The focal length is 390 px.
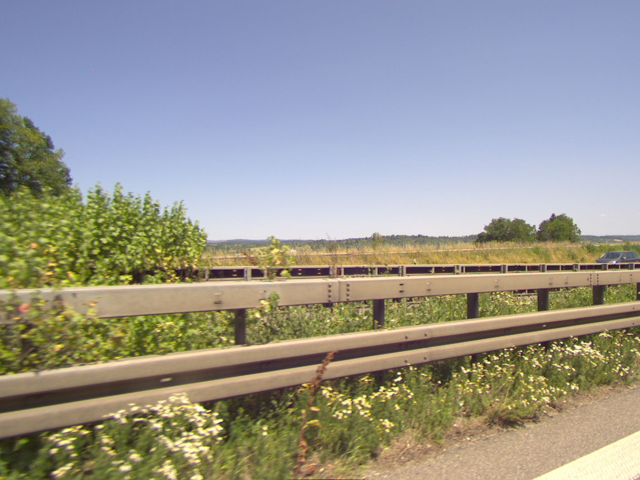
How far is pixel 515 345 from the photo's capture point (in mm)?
4147

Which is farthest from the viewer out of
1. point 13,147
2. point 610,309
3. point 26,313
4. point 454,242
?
point 13,147

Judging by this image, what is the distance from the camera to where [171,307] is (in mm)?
2640

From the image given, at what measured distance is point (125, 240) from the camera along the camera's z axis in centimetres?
438

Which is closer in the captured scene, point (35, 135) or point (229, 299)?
point (229, 299)

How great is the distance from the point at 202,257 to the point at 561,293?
19.9ft

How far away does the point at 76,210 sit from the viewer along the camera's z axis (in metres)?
4.27

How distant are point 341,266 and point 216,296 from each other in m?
26.7

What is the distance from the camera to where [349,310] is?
4.10 m

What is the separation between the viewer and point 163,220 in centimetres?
471

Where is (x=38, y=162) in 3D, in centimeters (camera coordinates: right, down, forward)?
(-4854, -1292, 6933)

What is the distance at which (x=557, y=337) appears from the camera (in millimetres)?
4835

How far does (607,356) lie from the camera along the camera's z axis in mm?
4412

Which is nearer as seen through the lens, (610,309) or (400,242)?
(610,309)

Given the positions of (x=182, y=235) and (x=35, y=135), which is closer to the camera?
(x=182, y=235)

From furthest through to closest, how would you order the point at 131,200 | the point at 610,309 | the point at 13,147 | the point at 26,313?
the point at 13,147 > the point at 610,309 > the point at 131,200 > the point at 26,313

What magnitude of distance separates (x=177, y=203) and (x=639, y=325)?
256 inches

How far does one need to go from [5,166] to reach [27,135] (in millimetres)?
7180

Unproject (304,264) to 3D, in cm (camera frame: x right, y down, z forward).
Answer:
(-23, 36, 597)

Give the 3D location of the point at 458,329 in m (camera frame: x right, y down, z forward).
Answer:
(1.29, 0.80, 3.64)

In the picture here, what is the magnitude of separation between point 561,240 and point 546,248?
551 cm

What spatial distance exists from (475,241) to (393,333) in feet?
136

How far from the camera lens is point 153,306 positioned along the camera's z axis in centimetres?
257
